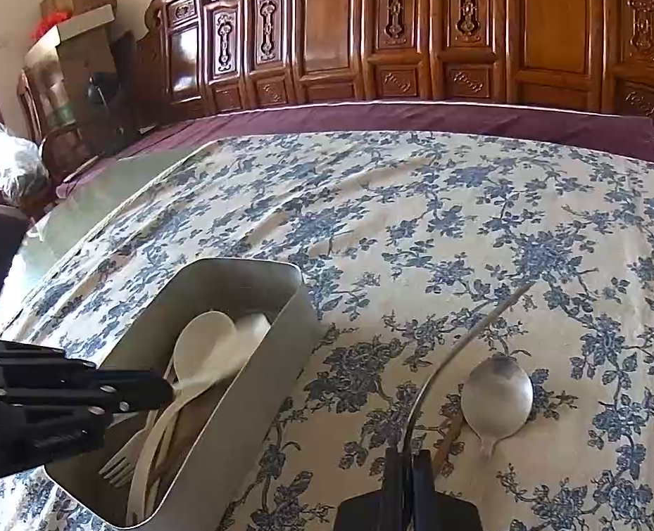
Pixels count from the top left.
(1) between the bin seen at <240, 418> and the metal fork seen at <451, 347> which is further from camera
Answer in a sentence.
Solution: My answer is the metal fork.
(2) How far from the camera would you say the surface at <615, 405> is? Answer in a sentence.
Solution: Its depth is about 21.5 cm.
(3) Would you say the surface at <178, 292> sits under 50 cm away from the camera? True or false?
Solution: true
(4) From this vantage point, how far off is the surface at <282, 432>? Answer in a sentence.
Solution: The depth is 26.2 cm.
